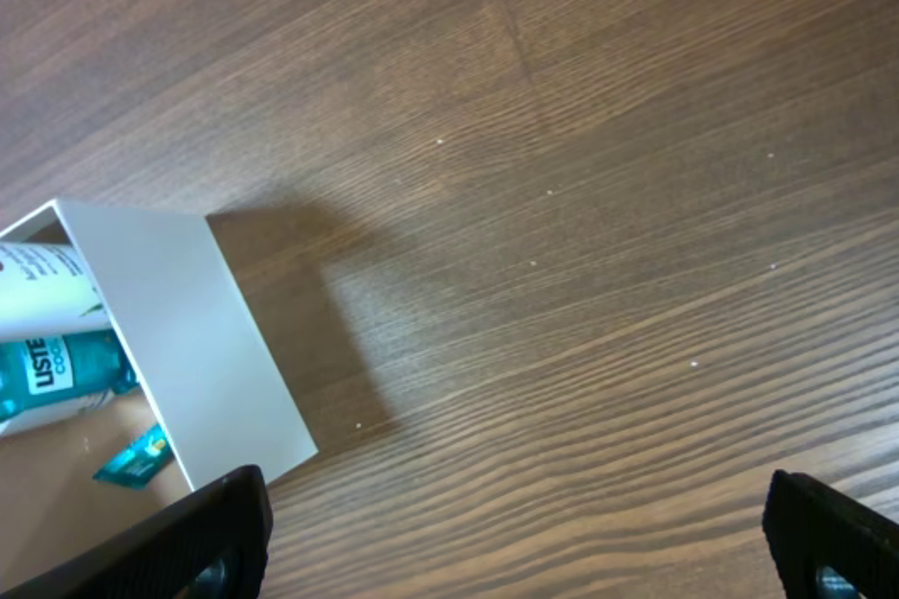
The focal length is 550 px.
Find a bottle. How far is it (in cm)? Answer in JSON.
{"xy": [48, 294], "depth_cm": 27.1}
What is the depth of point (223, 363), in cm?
33.2
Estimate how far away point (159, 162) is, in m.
0.38
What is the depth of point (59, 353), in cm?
31.2
